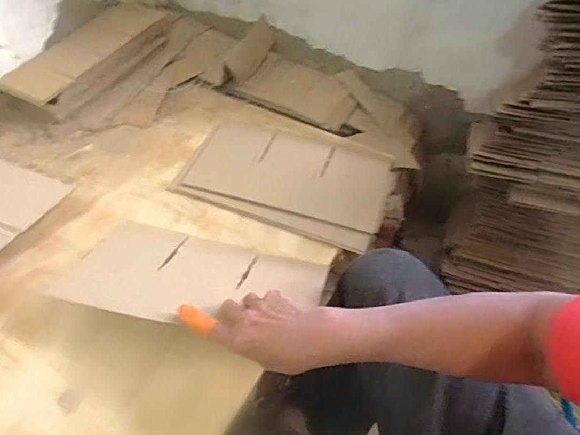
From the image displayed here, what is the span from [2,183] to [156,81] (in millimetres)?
412

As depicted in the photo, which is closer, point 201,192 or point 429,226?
point 201,192

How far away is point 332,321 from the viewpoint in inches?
16.30

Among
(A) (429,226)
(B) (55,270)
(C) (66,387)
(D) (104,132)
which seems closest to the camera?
(C) (66,387)

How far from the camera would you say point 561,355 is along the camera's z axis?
0.288m

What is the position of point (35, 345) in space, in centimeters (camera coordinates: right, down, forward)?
(-33.8, 17.0, 55.2)

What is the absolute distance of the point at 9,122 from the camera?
0.860 meters

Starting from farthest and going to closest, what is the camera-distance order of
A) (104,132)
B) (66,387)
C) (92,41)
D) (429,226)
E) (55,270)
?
(429,226) → (92,41) → (104,132) → (55,270) → (66,387)

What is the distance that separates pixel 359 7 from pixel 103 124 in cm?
61.2

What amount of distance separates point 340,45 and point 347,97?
0.144 meters

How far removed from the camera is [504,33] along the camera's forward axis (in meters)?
0.799

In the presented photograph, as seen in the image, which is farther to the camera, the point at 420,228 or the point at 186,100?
the point at 420,228

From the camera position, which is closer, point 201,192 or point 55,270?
point 55,270

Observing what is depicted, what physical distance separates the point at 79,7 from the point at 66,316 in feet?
2.360

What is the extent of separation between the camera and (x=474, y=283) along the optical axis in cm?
97.4

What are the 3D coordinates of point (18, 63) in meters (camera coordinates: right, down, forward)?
(-0.556, -0.316, 0.854)

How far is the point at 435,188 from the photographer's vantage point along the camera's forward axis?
1.165 meters

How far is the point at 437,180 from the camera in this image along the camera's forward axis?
1.147 metres

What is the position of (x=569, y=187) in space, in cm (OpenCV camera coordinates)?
(49.5, -5.3, 75.2)

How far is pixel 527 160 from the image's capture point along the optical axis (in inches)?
30.00

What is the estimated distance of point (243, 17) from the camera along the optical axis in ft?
3.478

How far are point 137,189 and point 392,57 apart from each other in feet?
2.209

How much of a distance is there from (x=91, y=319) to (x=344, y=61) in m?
0.833
